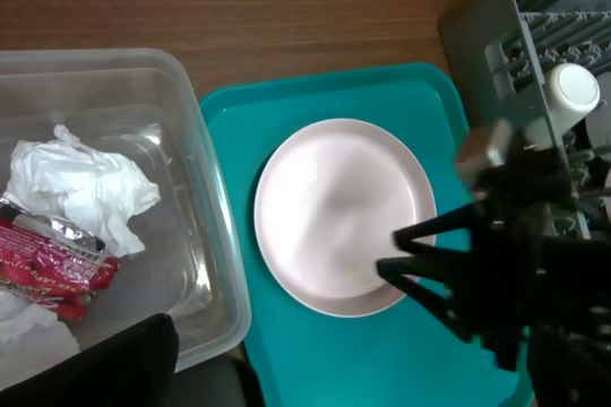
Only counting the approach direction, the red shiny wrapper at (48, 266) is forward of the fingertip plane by 117 mm.
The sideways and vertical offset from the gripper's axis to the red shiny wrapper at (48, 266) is 192 mm to the left and 63 mm down.
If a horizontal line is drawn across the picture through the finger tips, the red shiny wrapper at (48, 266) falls above it.
